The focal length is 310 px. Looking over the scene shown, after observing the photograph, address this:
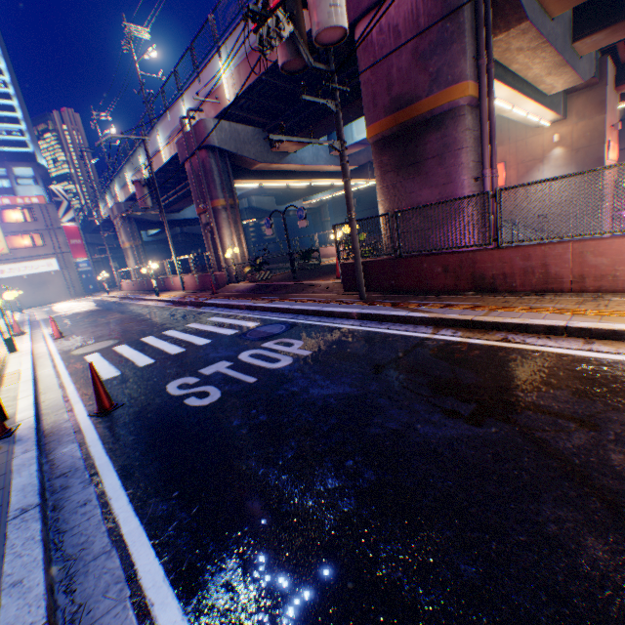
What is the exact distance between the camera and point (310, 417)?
3.89 m

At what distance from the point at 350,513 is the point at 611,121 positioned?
96.3 feet

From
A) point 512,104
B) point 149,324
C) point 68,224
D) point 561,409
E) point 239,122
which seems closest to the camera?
point 561,409

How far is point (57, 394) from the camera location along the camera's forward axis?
629cm

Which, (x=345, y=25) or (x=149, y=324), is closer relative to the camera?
(x=345, y=25)

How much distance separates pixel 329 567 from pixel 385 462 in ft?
3.48

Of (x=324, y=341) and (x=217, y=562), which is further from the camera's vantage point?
(x=324, y=341)

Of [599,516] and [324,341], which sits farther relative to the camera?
[324,341]

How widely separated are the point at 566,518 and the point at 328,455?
1.87 meters

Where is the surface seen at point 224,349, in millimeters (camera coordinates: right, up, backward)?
(-2086, -864, -7375)

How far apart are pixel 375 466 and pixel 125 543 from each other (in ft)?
7.16

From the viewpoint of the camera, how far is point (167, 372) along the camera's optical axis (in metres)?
6.45

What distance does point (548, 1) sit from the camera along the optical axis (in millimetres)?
9781

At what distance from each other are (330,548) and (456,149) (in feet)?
31.2

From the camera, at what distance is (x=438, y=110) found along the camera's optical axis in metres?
8.46

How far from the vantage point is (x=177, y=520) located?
268 cm

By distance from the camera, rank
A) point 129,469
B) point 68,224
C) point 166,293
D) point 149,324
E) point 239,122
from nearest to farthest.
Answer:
point 129,469 < point 149,324 < point 239,122 < point 166,293 < point 68,224

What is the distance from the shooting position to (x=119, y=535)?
2629mm

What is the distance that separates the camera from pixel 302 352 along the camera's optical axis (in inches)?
246

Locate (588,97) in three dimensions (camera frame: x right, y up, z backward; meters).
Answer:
(16.07, 12.54, -18.20)

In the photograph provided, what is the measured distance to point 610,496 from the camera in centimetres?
222

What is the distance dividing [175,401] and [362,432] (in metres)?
3.17

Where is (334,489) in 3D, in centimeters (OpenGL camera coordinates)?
(19, -154, -271)
